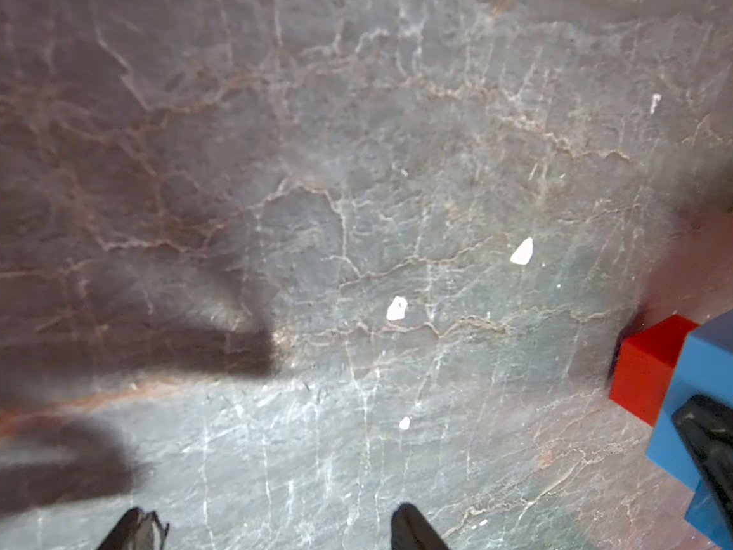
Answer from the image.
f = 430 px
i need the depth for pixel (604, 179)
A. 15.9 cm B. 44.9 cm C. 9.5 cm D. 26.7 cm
A.
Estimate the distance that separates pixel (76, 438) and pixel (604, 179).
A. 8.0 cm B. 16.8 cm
B.
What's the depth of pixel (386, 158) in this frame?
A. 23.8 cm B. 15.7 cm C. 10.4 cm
C.
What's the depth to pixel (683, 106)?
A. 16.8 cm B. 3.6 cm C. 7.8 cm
A.
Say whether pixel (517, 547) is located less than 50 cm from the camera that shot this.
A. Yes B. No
A.
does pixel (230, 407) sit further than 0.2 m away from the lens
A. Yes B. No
B.
